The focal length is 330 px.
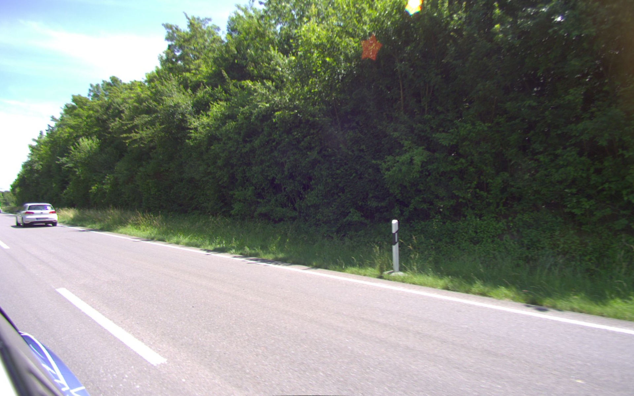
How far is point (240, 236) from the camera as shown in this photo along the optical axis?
12539 millimetres

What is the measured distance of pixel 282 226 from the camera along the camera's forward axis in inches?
566

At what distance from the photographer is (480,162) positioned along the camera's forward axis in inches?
407

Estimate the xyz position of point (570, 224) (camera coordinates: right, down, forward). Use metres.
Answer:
(6.52, 0.67, 8.32)

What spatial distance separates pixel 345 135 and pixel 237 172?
23.1ft

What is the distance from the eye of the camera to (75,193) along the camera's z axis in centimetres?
3872

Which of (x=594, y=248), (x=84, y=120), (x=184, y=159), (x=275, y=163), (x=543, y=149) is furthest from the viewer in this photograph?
(x=84, y=120)

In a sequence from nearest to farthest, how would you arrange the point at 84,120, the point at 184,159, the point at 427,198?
the point at 427,198, the point at 184,159, the point at 84,120

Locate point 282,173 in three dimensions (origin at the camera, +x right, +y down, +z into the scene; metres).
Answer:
(-1.34, -1.04, 15.03)

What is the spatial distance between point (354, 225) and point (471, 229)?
4.33m

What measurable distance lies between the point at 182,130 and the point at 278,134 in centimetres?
956

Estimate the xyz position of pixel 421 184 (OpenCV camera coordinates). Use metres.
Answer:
(3.60, -0.40, 10.84)

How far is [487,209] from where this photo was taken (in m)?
10.1

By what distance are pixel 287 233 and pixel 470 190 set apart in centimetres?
713

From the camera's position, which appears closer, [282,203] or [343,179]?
[343,179]

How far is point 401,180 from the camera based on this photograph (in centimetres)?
977

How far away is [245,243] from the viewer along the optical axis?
11545 millimetres

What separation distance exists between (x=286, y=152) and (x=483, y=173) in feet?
26.8

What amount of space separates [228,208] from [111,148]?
29.7 m

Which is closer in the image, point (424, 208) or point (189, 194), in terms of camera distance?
point (424, 208)

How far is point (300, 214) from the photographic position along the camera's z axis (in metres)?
14.7

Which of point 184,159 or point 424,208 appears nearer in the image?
point 424,208

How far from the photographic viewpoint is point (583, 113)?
320 inches
